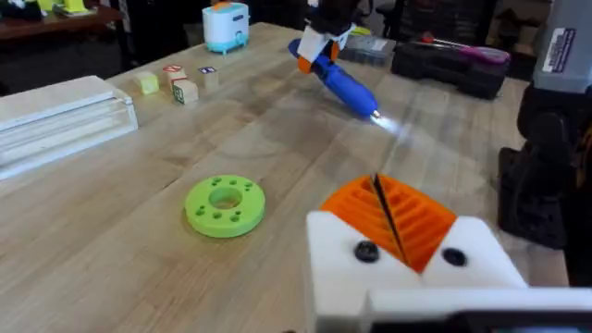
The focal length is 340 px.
Question: Depth to point <470, 106>, please. Answer in inches. Roughly is fine. Write numbers in words.
Answer: Twenty-seven inches.

Question: Quick one: depth of point <34, 56>? Answer in inches. Roughly is fine. Write numbers in words.
Answer: One hundred seven inches.

Question: the depth at point <141, 224>? Answer in inches. Roughly is fine. Write numbers in words.
Answer: Fourteen inches.

Question: Quick one: depth of point <44, 174>? Answer in inches. Roughly is fine. Write numbers in words.
Answer: Sixteen inches.

Question: How much distance separates the camera from point <509, 117>? Answer in inches. Roughly is fine. Write numbers in words.
Answer: Twenty-six inches.

Question: Measure the straight-line distance from point <400, 148> to point <470, 106>. Answer in inches. Roughly is fine. Write numbers in words.
Answer: Ten inches.

Question: Determine whether point <400, 148> is positioned farther from the camera than point <193, 186>.
Answer: Yep.

Question: Find the distance between point <509, 117> and point <193, 186>. Answer in inches. Roughly is fine. Write numbers in words.
Answer: Twenty-four inches.

